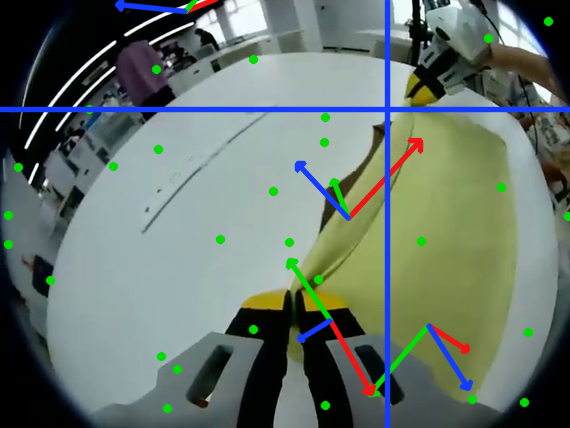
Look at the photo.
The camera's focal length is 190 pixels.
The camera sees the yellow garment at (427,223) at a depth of 12.8 cm.
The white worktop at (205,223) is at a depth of 18.3 cm.
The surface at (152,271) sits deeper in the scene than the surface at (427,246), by 4.4 cm.
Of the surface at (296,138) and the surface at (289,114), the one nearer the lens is the surface at (296,138).
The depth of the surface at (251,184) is 19.9 cm.
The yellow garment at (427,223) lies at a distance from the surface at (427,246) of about 2.1 cm.
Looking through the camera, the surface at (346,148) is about 20.2 cm away.
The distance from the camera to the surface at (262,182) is 19.7 cm.
